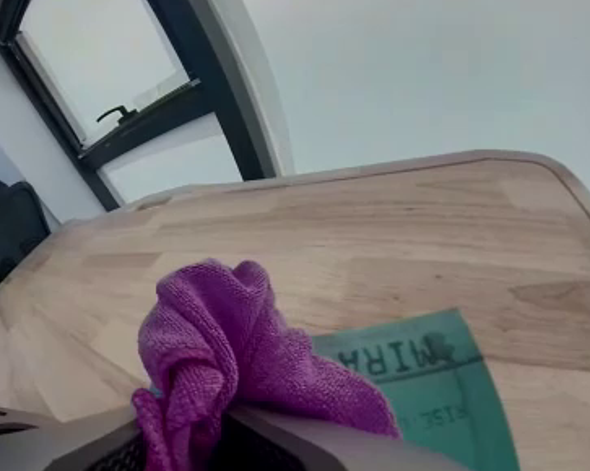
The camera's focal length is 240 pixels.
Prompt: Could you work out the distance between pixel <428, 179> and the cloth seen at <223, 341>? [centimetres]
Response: approx 29.8 centimetres

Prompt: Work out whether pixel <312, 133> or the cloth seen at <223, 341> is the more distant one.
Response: Pixel <312, 133>, it's more distant.

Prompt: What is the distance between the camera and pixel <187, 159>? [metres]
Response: I'd estimate 0.807 metres.

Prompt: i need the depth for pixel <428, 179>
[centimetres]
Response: I'd estimate 29.4 centimetres.

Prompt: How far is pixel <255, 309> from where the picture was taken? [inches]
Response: 3.7 inches or so.

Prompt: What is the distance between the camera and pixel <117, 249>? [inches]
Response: 13.6 inches from the camera.

